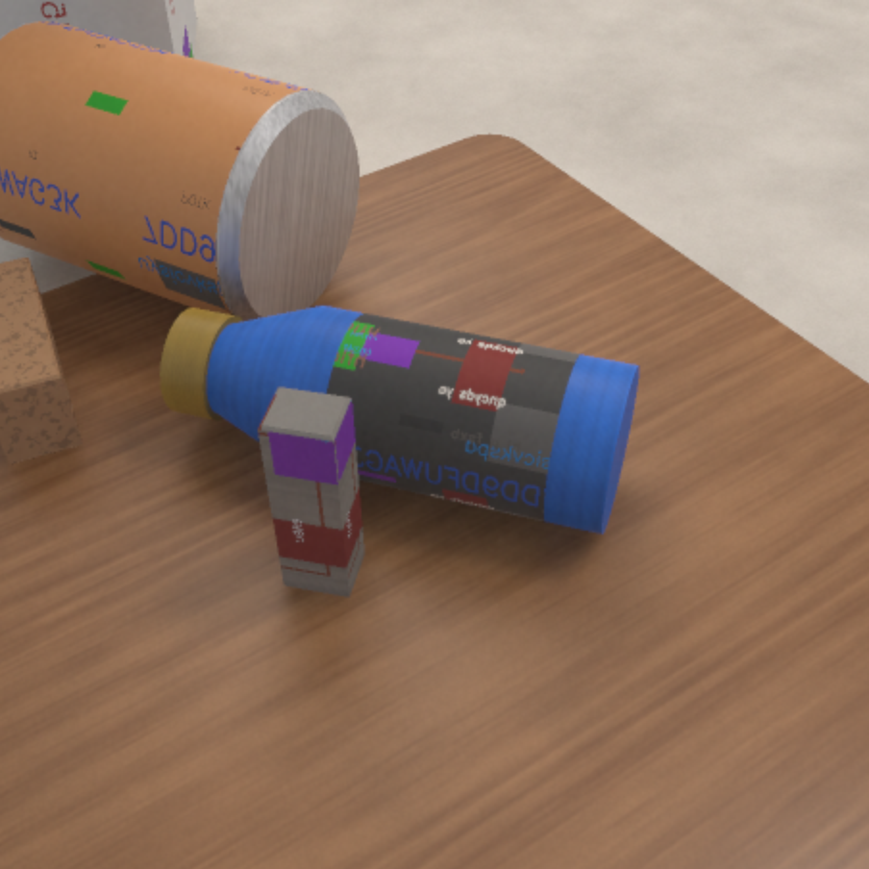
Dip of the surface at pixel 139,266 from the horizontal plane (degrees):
79°
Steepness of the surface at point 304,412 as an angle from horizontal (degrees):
0°
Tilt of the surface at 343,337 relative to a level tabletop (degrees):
6°
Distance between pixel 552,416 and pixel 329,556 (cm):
6.5 cm
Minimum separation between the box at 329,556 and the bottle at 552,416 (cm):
1.4 cm
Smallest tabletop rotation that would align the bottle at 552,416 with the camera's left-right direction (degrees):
17°
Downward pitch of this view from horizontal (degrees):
44°
